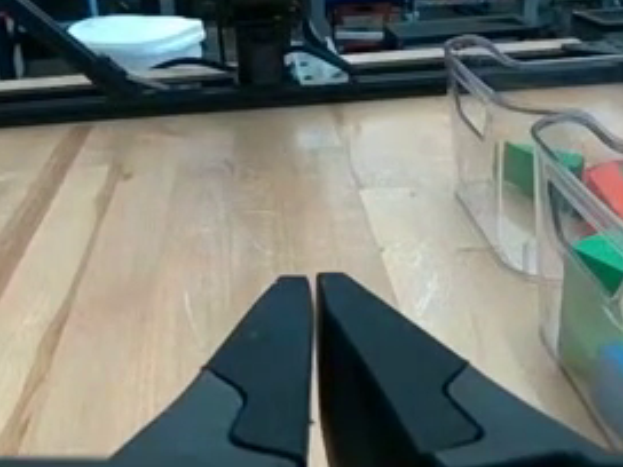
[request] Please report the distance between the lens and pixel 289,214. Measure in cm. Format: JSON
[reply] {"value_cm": 52.0}
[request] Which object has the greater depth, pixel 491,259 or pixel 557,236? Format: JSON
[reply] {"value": "pixel 491,259"}
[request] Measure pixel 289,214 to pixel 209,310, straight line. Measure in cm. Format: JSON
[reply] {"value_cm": 12.4}
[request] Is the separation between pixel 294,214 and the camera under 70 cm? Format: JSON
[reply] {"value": true}
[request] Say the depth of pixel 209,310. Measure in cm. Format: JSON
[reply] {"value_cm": 41.8}
